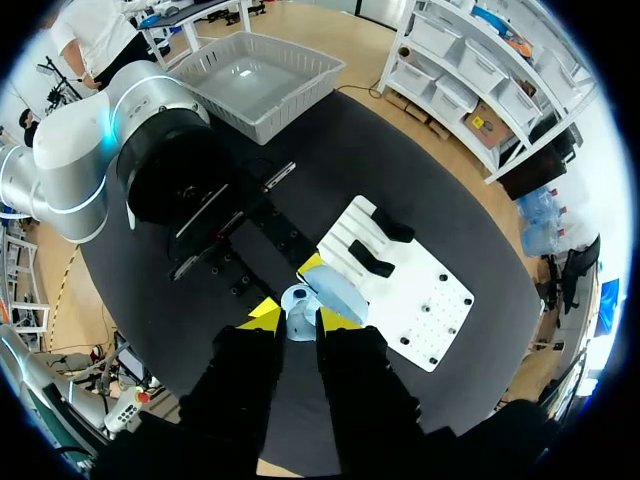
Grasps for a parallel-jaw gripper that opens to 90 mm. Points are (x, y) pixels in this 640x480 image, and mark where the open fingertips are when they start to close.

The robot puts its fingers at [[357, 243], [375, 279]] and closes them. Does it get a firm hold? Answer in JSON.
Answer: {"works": false, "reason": "too_narrow"}

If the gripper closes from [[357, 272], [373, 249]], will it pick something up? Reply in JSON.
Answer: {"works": true}

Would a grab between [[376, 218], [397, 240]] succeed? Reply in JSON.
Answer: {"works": false, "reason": "too_narrow"}

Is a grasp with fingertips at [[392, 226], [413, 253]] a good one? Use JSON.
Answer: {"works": false, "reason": "finger_hits_object"}

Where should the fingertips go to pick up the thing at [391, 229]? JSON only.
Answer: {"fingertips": [[378, 241], [394, 218]]}

